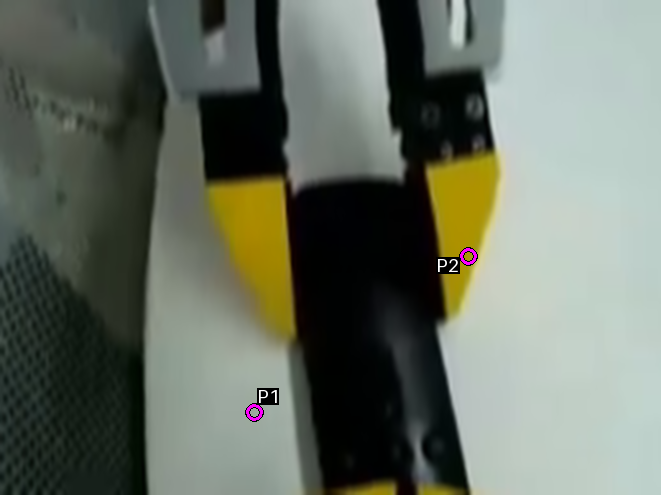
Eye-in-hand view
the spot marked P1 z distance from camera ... 6.0 inches
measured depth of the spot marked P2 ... 5.6 inches
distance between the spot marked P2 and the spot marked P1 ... 3.0 inches
